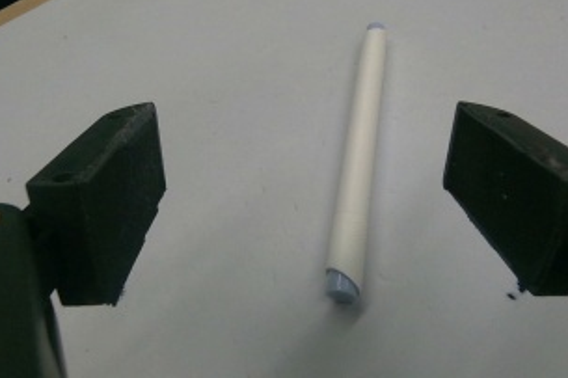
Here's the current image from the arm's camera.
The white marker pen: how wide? 0.5 inches
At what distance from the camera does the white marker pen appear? 6.6 inches
